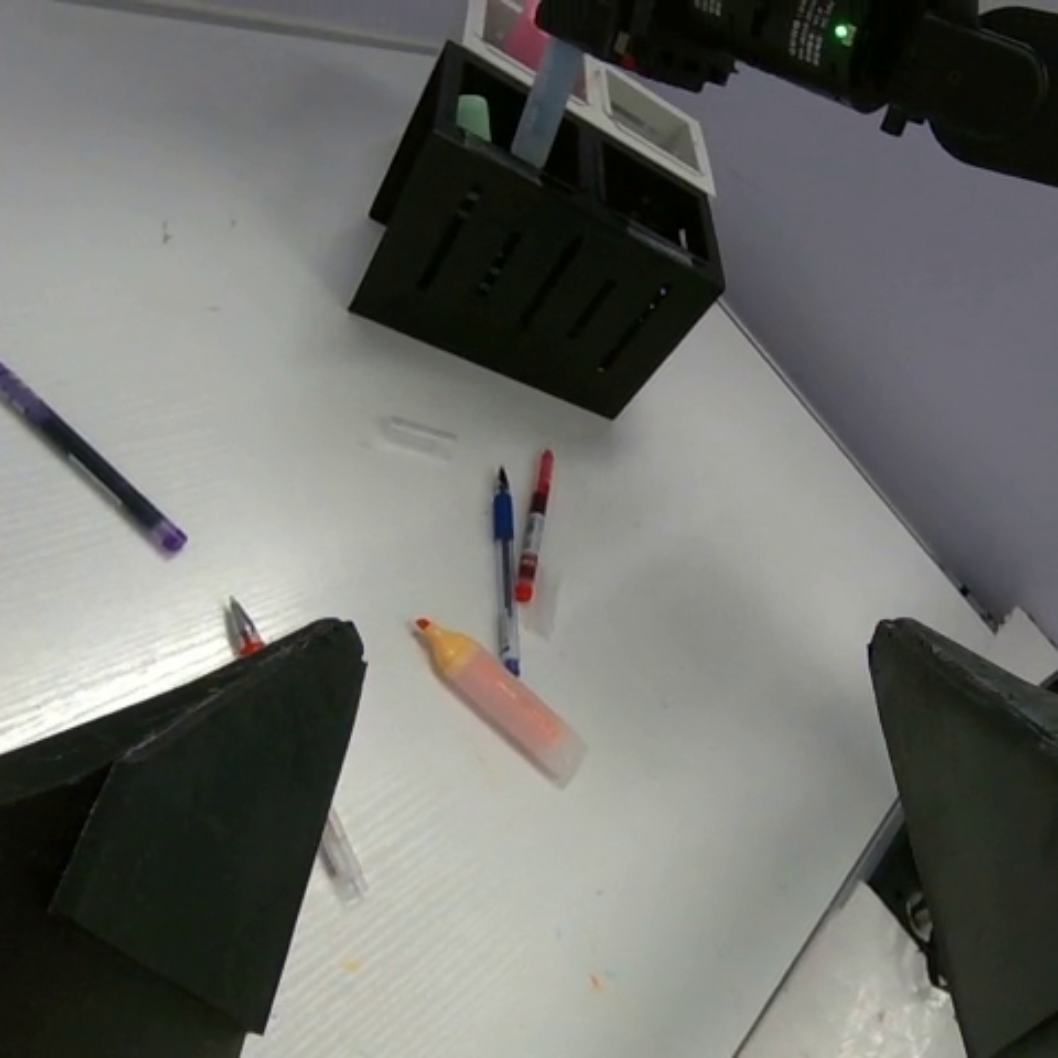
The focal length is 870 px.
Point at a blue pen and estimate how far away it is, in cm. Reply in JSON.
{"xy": [501, 486], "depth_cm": 49.1}
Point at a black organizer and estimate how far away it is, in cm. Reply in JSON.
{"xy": [560, 276], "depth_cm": 49.8}
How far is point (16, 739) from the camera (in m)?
0.296
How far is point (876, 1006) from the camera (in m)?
0.443
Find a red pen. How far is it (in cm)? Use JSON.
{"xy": [545, 461], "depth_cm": 52.3}
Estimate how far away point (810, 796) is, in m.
0.504
